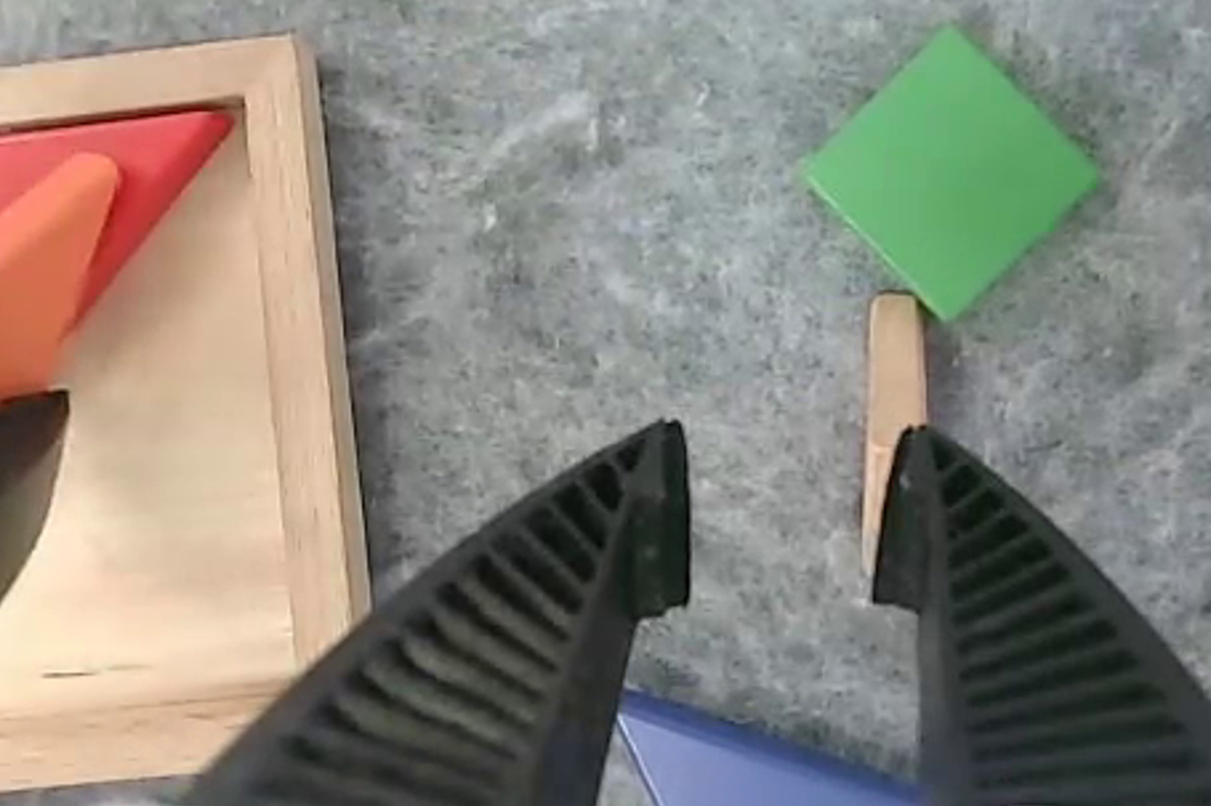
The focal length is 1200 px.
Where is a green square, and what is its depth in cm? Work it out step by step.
Pixel: (948, 168)
Endpoints: (873, 249), (1029, 96)
Size in the image = sqrt((1029 - 873)^2 + (249 - 96)^2) = 219 px
True size: about 3.6 cm
Depth = focal length * true size / size in the image = 1200 * 3.6 / 219 = 19.7 cm
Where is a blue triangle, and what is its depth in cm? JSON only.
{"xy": [783, 794], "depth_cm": 19.5}
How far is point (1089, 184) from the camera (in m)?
0.196
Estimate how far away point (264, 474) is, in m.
0.210
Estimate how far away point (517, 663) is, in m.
0.092
